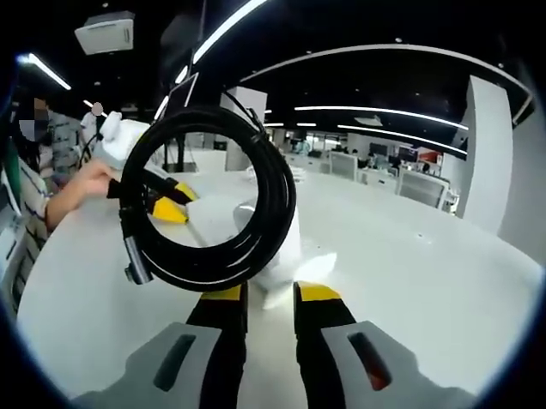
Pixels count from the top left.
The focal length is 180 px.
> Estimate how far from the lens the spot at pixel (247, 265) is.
about 8.4 centimeters
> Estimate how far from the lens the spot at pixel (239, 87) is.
about 420.7 centimeters
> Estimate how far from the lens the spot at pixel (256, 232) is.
about 8.8 centimeters
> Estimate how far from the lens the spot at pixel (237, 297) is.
about 8.6 centimeters
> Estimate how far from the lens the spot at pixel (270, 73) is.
about 350.7 centimeters
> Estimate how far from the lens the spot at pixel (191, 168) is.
about 194.3 centimeters
